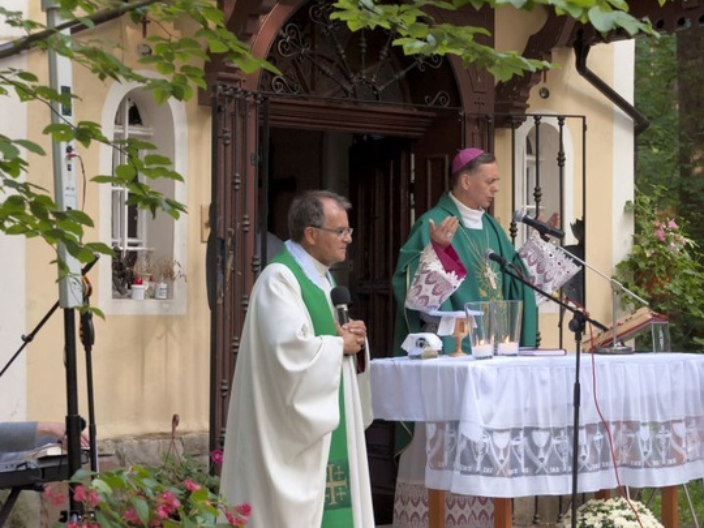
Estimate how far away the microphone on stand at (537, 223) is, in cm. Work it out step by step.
Edge pixels: (513, 214), (564, 237)
True size across the line of sight ~ 28.5 cm
Size in the image = sqrt((564 - 513)**2 + (237 - 214)**2) = 56 px
Focal length ~ 2540 px
Depth = focal length * true size / size in the image = 2540 * 28.5 / 56 = 1292.7 cm
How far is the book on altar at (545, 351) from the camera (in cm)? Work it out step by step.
Edge pixels: (519, 351), (566, 351)
True size across the line of sight ~ 25.9 cm
Size in the image = 566 - 519 = 47 px
Depth = focal length * true size / size in the image = 2540 * 25.9 / 47 = 1399.7 cm
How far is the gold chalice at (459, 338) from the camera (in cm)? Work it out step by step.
Edge pixels: (463, 314), (459, 356)
True size across the line of sight ~ 22.3 cm
Size in the image = sqrt((463 - 459)**2 + (356 - 314)**2) = 42 px
Depth = focal length * true size / size in the image = 2540 * 22.3 / 42 = 1348.6 cm
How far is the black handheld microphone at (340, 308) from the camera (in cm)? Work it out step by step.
Edge pixels: (336, 285), (347, 323)
True size across the line of sight ~ 16.6 cm
Size in the image = sqrt((347 - 336)**2 + (323 - 285)**2) = 40 px
Depth = focal length * true size / size in the image = 2540 * 16.6 / 40 = 1054.1 cm
